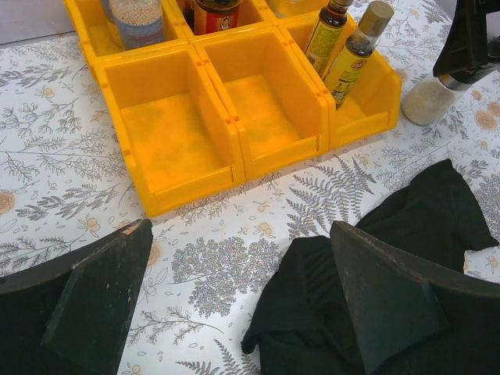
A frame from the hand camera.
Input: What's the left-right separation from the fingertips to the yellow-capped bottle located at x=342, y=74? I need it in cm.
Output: About 13.0 cm right, I think.
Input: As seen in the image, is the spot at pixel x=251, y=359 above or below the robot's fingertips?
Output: The spot at pixel x=251, y=359 appears below the robot's fingertips in the image.
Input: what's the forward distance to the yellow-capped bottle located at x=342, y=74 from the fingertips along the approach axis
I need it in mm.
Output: Approx. 294 mm.
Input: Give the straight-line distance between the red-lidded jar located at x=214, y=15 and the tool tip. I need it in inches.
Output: I'd put it at 13.1 in.
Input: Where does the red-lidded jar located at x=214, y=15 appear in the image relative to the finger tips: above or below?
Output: The red-lidded jar located at x=214, y=15 appears above the finger tips in the image.
